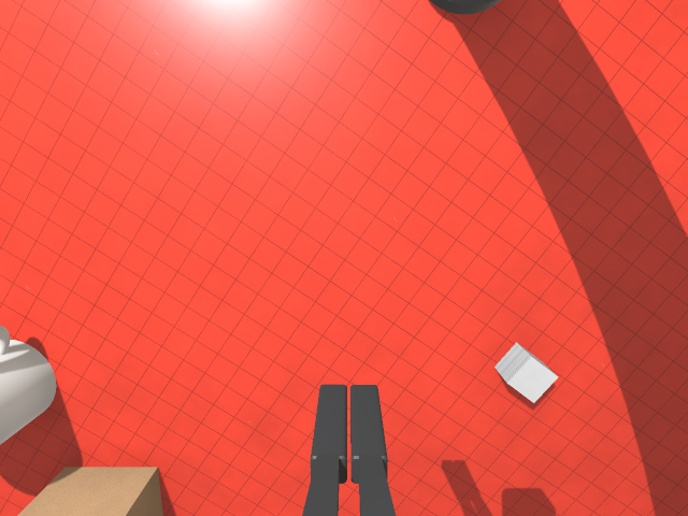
Q1. distance camera the point at x=17, y=281
Roughly is fine.
A1. 38 cm

Q2. Find the distance between the cube at x=526, y=372 and the camera. Roughly is fine.
A2. 36 cm

Q3. The point at x=83, y=51 or the point at x=343, y=486, farther from camera?
A3. the point at x=343, y=486

Q4. What's the range from the camera to the point at x=448, y=216? Roughly is fine.
A4. 36 cm

Q5. From the camera, how far is the point at x=105, y=260? Roughly is fine.
A5. 37 cm

Q6. What depth would a depth sensor at the camera report for the point at x=453, y=280? Roughly is fine.
A6. 37 cm

Q7. Does the point at x=219, y=231 sit beyond the 24 cm mark from the camera? True or false?
A7. true

